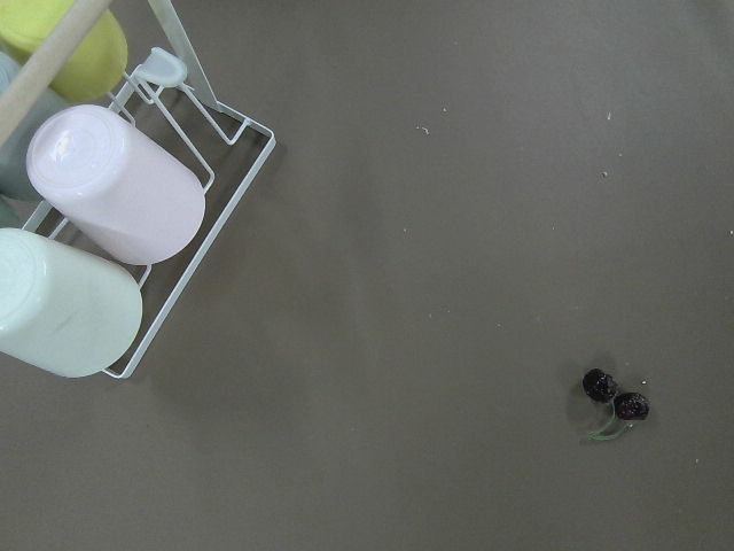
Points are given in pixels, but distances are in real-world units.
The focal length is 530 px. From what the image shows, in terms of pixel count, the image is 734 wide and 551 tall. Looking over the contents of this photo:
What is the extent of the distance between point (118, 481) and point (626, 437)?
388 mm

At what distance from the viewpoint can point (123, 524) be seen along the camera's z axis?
0.389 m

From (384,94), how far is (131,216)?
0.839 ft

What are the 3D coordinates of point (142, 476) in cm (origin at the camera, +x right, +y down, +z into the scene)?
(-16.7, 14.7, 39.6)

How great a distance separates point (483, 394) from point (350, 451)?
0.368 feet

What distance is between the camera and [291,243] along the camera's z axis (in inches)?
17.21

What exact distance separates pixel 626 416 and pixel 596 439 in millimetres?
29

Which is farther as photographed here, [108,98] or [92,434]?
[108,98]

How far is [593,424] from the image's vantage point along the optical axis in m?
0.417

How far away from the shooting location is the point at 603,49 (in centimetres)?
48.7

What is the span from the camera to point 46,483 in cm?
39.2

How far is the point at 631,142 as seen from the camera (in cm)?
46.8

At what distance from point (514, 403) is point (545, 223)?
15.2 centimetres

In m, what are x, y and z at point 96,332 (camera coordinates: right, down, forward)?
(-0.155, 0.031, 0.304)

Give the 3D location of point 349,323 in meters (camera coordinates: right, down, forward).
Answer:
(-0.015, 0.035, 0.425)

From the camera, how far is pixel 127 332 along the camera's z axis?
32.7cm

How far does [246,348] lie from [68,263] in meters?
0.161

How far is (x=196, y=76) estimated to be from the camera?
0.415 meters

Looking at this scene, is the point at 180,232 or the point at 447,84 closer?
the point at 180,232

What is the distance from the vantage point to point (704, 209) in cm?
45.8

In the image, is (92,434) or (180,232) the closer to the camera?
(180,232)

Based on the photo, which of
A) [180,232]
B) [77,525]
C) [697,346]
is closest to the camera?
[180,232]

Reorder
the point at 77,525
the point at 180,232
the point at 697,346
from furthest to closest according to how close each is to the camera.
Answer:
the point at 697,346, the point at 77,525, the point at 180,232
